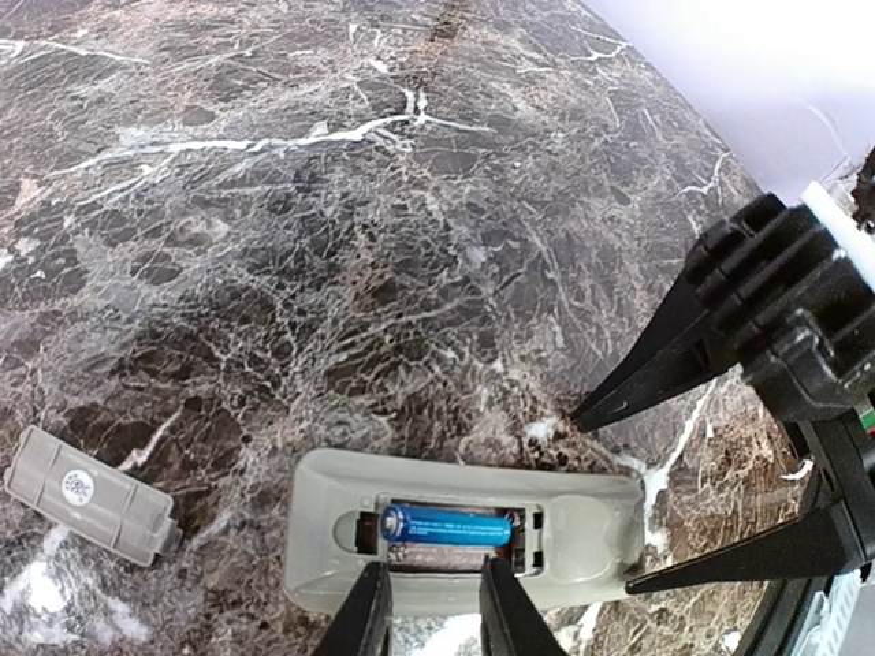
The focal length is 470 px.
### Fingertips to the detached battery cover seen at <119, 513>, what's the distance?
~9.6 centimetres

